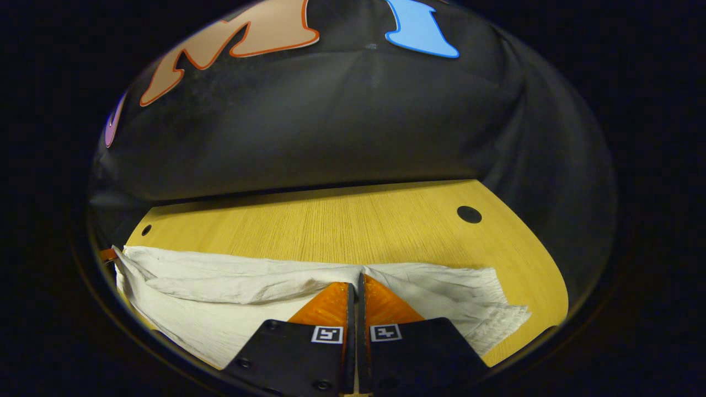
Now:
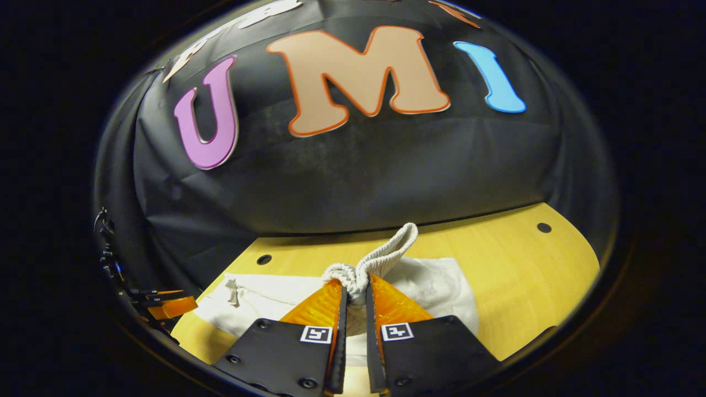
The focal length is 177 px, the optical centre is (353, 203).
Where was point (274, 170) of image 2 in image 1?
[135, 137]
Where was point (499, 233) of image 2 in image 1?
[393, 213]
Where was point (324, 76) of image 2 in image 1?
out of view
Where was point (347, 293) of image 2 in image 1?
on the gripper
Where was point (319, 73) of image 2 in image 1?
out of view
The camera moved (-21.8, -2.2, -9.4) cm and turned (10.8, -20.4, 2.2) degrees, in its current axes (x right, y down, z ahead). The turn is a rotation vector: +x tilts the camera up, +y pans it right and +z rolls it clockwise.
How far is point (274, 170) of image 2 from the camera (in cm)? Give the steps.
In image 1: (135, 137)
Lens distortion: too large to triangulate
Depth by eye ~ 35.4 cm
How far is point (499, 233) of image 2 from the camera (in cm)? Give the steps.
In image 1: (393, 213)
Lens distortion: too large to triangulate
Depth by eye ~ 34.9 cm
